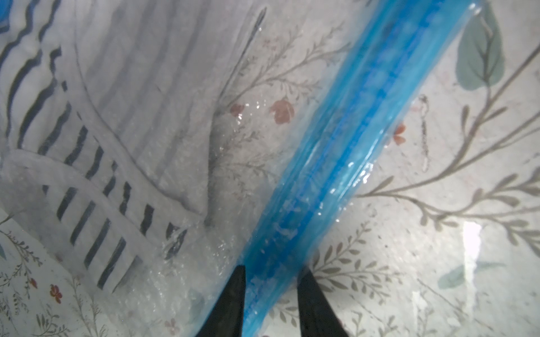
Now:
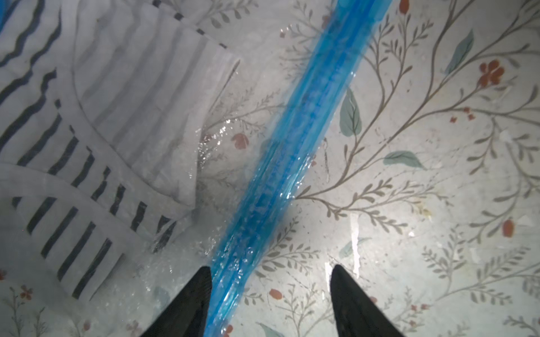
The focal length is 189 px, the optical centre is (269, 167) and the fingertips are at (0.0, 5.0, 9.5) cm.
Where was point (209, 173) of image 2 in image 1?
[241, 159]
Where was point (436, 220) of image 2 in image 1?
out of view
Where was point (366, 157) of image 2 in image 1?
[509, 125]
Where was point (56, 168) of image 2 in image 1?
[71, 159]
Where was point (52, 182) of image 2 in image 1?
[68, 173]
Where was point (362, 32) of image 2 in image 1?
out of view
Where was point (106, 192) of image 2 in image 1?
[115, 189]
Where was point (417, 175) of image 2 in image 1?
out of view
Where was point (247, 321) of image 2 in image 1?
out of view
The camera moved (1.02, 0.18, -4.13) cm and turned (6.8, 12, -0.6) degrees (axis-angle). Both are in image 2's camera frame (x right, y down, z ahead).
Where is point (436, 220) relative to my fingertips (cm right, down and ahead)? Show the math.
In image 1: out of view, so can't triangulate
Estimated depth ≈ 12.6 cm
Right of the camera ≈ 11.2 cm
Down from the camera ≈ 3.3 cm
From the fingertips = (right, down, depth) - fingertips = (11.2, 3.3, 12.6) - (0.0, 5.0, 9.5) = (11.2, -1.7, 3.1) cm
Between the fingers? no
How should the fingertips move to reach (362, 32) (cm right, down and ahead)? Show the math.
In image 1: out of view, so can't triangulate
Estimated depth ≈ 12.6 cm
Right of the camera ≈ 6.2 cm
Down from the camera ≈ -8.5 cm
From the fingertips = (right, down, depth) - fingertips = (6.2, -8.5, 12.6) - (0.0, 5.0, 9.5) = (6.2, -13.5, 3.1) cm
Between the fingers? no
